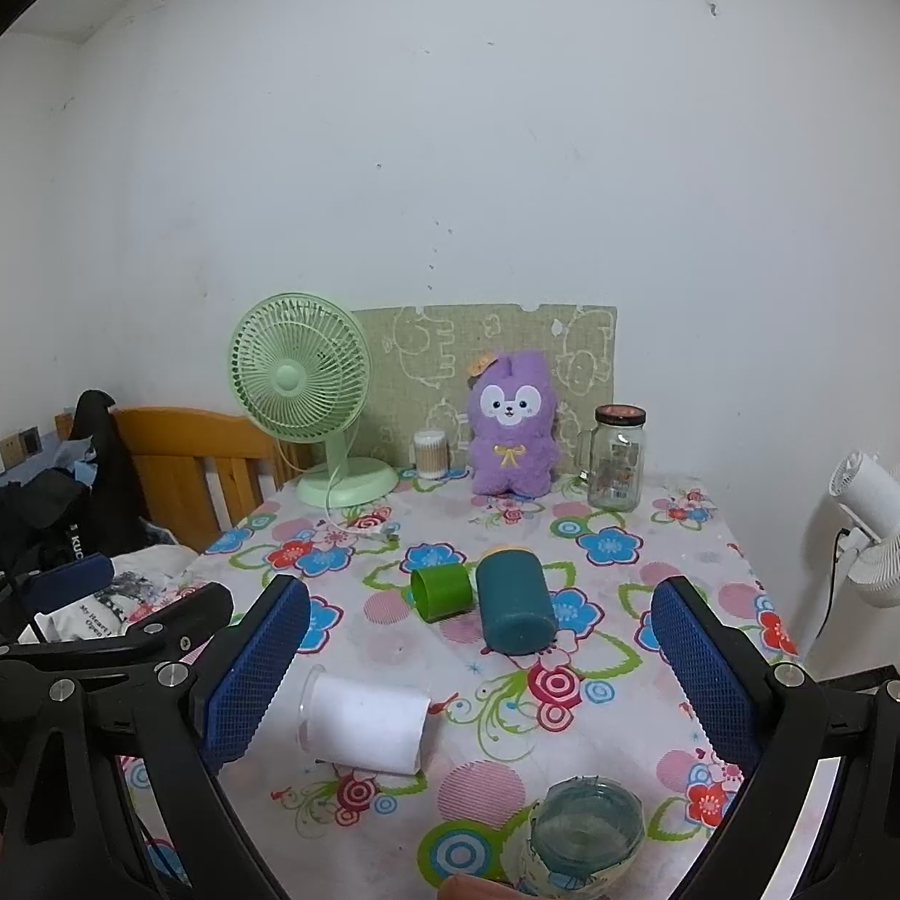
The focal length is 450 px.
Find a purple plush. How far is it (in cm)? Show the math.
Position in the image: (512, 396)
Opposite edges: (510, 353), (514, 492)
Apparent size = sqrt((514 - 510)^2 + (492 - 353)^2) = 139 px
True size ≈ 22.0 cm
Distance = focal length * true size / apparent size = 450 * 22.0 / 139 = 71.2 cm
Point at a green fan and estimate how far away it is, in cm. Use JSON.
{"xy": [299, 353], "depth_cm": 55.2}
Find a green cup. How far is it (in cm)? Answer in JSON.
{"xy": [440, 589], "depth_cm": 41.0}
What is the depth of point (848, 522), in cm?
70.6
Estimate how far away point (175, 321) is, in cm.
78.6
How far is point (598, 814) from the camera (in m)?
0.164
